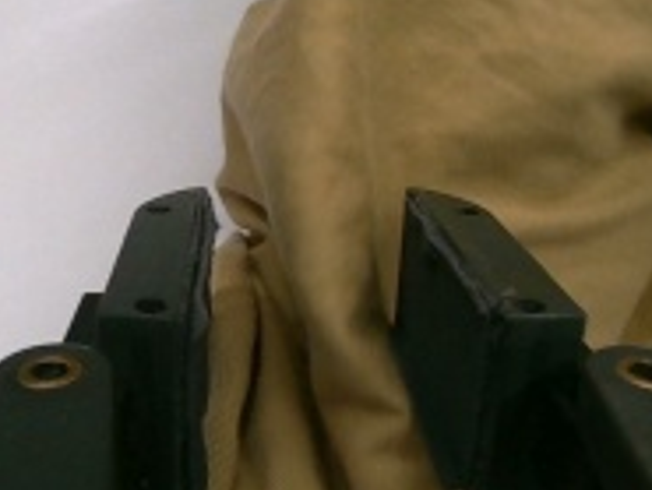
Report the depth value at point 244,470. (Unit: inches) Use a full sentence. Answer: The distance from the camera to point 244,470 is 3.7 in.
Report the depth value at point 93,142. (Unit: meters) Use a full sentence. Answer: Point 93,142 has a depth from the camera of 0.191 m.
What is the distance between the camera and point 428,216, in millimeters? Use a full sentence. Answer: Point 428,216 sits 93 mm from the camera.
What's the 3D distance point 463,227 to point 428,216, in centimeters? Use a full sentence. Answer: As the crow flies, point 463,227 to point 428,216 is 0.5 cm.
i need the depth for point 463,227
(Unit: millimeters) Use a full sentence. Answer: Point 463,227 has a depth from the camera of 91 mm.
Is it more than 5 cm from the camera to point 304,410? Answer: yes
